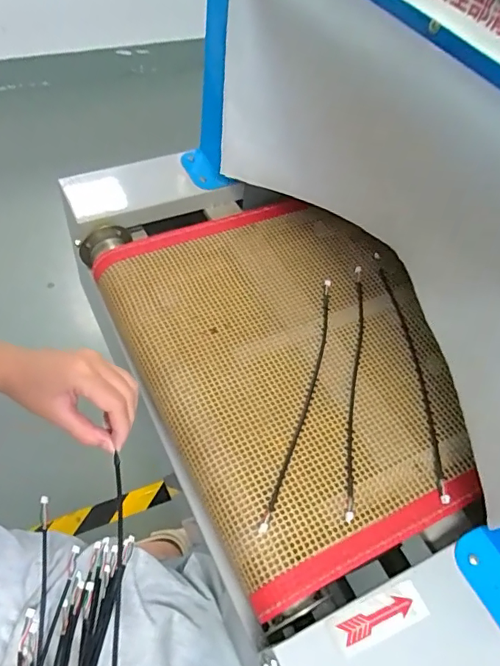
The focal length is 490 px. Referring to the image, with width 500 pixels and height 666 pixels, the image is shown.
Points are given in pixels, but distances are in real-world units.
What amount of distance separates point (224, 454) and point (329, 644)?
6.20 inches

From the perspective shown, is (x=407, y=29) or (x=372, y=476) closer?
(x=407, y=29)

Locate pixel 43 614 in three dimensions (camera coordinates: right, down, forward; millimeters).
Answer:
(-169, 231, 382)

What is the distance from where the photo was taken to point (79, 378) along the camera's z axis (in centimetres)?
34.6

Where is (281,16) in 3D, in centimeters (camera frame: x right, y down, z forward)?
(2.6, -26.8, 42.8)

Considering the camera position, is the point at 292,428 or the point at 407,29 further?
the point at 292,428

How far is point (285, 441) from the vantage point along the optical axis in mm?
432

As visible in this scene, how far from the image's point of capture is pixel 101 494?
42.88 inches

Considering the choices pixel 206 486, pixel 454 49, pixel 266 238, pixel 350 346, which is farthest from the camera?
pixel 266 238

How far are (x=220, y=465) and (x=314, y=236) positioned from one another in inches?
12.43

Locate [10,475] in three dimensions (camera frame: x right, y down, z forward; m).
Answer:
(-0.549, 0.327, 1.075)

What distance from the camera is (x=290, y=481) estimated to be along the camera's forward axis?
408 mm

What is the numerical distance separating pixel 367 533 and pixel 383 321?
0.755 feet

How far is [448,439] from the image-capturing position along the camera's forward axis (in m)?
0.456

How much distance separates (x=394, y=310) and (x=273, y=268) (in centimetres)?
13.9

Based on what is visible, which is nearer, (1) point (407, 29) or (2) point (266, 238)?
(1) point (407, 29)

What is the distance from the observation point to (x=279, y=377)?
18.77 inches

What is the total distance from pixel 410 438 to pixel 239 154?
360mm

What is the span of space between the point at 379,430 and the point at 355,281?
183mm

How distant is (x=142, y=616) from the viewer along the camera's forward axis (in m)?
0.424

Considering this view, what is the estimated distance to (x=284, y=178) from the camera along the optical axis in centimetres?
54.5

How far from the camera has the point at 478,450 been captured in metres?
0.398

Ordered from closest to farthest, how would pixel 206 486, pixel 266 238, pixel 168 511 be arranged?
pixel 206 486 < pixel 266 238 < pixel 168 511
